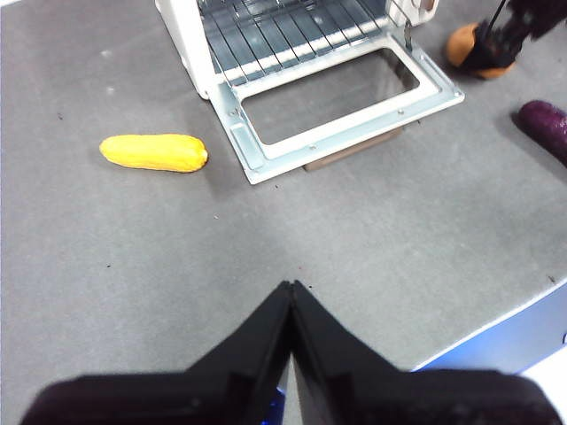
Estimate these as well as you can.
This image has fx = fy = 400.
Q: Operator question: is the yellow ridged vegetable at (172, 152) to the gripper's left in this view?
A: yes
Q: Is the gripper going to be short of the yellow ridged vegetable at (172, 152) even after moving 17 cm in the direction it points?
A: yes
